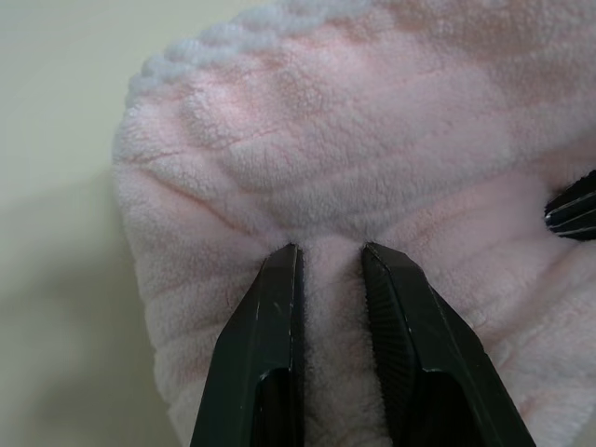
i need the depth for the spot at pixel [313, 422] about 0.076 meters
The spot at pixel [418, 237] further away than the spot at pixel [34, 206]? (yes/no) no
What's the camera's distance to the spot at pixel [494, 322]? about 0.083 meters
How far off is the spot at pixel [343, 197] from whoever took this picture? about 0.090 meters
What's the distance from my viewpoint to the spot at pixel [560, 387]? about 0.074 meters
